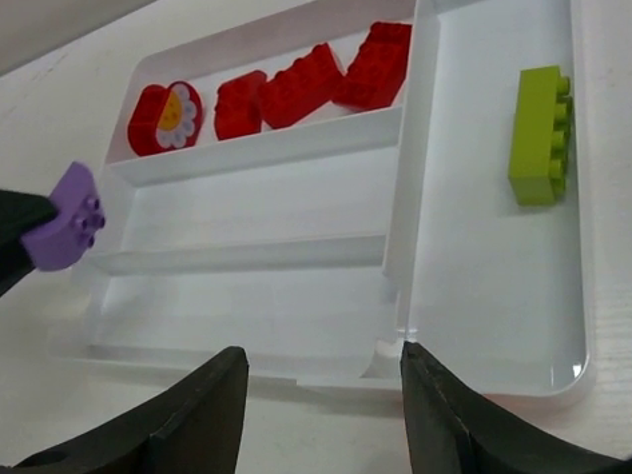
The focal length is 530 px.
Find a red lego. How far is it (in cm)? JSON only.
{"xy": [299, 90], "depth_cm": 36.5}
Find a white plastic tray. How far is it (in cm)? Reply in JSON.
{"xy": [273, 243], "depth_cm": 31.4}
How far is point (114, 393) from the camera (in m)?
0.383
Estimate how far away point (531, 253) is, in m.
0.273
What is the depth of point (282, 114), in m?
0.371
